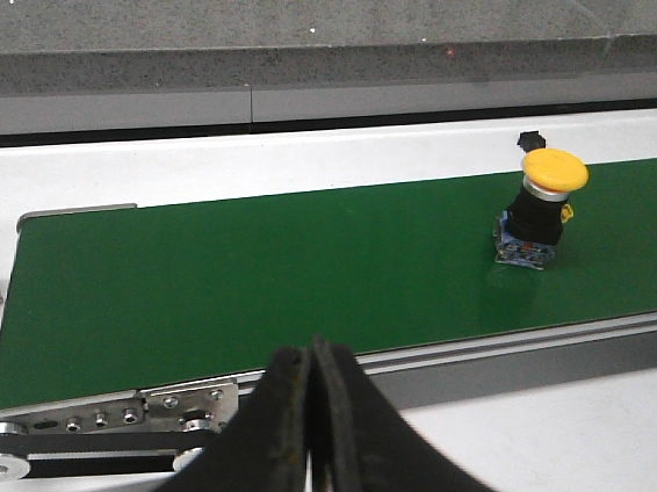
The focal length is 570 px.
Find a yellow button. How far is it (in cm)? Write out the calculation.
Location: (553, 168)
Opposite edges: (524, 170), (586, 170)
Span in pixels = 586 - 524 = 62 px
True span ≈ 3.6 cm
Distance from the camera = focal length * true span / span in pixels = 570 * 3.6 / 62 = 33.1 cm
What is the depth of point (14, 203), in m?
0.505
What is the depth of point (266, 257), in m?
0.385
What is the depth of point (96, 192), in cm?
52.2
